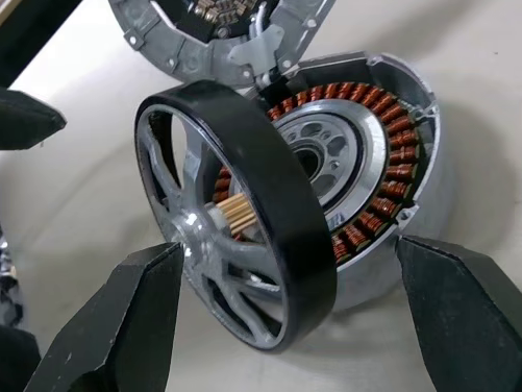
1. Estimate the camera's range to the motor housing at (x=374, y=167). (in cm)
Close to 13.0 cm.
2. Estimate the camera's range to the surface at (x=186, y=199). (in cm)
Close to 12.5 cm.
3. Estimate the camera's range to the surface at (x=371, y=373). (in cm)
Close to 12.6 cm.
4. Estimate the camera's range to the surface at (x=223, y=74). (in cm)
Close to 16.7 cm.
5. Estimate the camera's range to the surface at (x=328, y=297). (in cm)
Close to 10.1 cm.
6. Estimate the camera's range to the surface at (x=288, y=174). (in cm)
Close to 9.0 cm.
